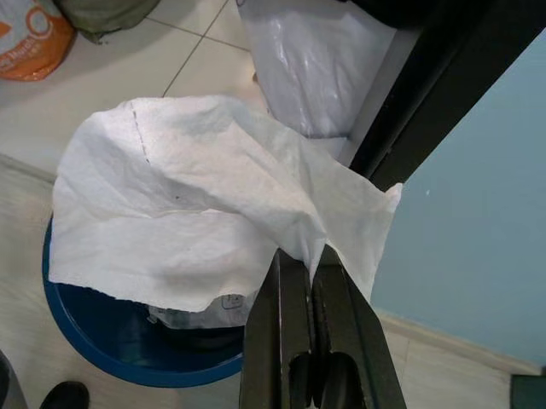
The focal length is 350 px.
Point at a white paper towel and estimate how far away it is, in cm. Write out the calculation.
Pixel: (131, 221)
Endpoints: (58, 173), (384, 242)
Apparent span = √((384 - 58)² + (242 - 173)²) = 333 px
Physical span ≈ 13.5 cm
Distance from the camera = focal length × physical span / apparent span = 350 × 13.5 / 333 = 14.2 cm
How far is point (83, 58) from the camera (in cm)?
87.7
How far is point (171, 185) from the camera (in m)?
0.118
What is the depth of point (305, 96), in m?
0.523
